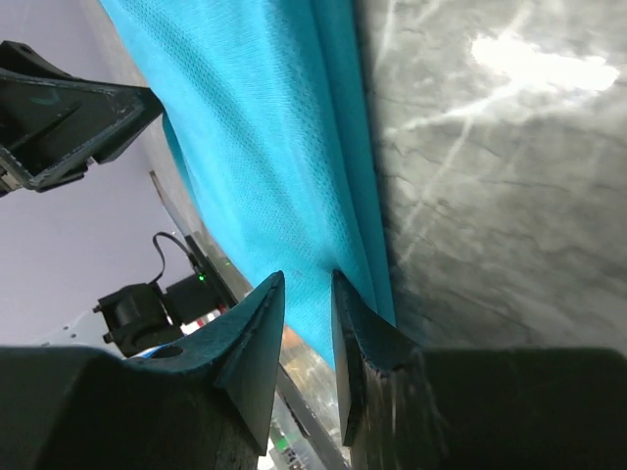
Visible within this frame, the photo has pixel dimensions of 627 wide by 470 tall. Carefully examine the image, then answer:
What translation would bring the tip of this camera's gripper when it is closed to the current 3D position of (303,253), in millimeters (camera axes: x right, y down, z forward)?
(-2, -11, 4)

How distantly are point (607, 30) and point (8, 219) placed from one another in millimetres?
809

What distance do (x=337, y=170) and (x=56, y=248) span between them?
0.782 meters

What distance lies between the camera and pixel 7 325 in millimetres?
702

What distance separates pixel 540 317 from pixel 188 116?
160 millimetres

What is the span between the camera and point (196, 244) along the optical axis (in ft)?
1.967

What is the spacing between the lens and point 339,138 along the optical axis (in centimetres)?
9.6

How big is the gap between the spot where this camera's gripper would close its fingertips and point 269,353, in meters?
0.040

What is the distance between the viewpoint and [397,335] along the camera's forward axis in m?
0.085

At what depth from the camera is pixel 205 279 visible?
1.787 feet

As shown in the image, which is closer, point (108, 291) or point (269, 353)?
point (269, 353)

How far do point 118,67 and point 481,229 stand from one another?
0.512m

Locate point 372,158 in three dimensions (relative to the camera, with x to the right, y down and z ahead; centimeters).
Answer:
(1.3, -2.0, 10.1)

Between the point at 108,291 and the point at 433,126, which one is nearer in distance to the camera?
the point at 433,126

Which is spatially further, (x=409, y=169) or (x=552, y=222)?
(x=409, y=169)

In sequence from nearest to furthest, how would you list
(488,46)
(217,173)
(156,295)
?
(488,46) → (217,173) → (156,295)

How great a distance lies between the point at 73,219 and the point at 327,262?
723mm

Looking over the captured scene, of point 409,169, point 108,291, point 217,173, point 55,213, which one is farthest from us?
point 108,291

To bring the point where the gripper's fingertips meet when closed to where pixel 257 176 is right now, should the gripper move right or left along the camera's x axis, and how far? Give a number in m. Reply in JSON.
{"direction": "left", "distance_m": 0.020}

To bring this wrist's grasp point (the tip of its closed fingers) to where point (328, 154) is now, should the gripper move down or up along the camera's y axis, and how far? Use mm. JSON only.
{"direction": "up", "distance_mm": 38}

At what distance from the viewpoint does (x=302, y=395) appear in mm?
384

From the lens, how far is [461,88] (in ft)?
0.224

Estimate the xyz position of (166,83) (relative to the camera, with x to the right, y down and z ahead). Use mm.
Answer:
(-71, -68, 175)

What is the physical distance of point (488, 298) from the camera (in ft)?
0.285

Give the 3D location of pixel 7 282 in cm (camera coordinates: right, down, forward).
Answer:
(-56.4, 8.9, 68.3)

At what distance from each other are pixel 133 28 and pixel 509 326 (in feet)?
0.588

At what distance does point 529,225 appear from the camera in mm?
69
